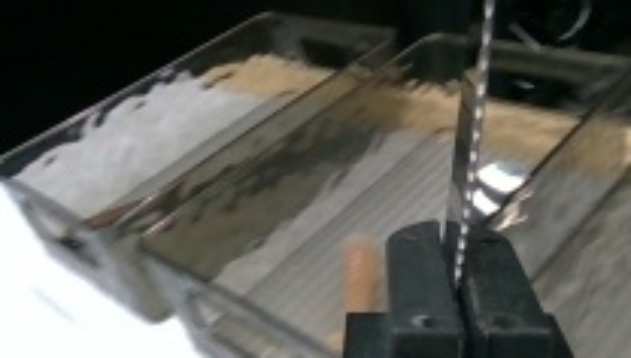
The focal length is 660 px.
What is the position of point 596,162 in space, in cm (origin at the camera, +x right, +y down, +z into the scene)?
(16.2, -1.0, 36.7)

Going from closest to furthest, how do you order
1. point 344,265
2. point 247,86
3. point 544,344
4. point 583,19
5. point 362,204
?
point 544,344
point 344,265
point 362,204
point 247,86
point 583,19

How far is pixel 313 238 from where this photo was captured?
1.431 feet

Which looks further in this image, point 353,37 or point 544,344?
point 353,37

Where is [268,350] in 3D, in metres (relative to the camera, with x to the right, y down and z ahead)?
(-0.022, 0.081, 0.311)

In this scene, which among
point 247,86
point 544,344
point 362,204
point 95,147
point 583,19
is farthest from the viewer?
point 583,19

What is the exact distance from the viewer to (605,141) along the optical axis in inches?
14.45

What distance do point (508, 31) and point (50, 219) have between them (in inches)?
52.48

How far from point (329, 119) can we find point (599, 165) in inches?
6.56

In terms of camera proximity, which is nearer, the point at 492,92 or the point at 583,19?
the point at 492,92

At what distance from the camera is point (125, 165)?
536mm

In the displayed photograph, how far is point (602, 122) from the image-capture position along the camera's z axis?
355 millimetres

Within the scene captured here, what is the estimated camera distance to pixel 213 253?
0.392m

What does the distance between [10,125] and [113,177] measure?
1.915 feet

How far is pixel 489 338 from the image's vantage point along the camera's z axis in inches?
2.83

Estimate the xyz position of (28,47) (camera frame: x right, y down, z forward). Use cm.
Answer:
(-41.8, -19.2, 102.7)

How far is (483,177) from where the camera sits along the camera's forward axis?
0.443 m

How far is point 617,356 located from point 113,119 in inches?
15.40

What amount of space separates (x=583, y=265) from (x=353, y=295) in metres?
0.126

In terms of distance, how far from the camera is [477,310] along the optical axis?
0.254 feet

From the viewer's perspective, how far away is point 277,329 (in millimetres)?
269

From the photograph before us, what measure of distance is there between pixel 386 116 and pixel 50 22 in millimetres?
762

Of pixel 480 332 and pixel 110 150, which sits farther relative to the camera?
pixel 110 150
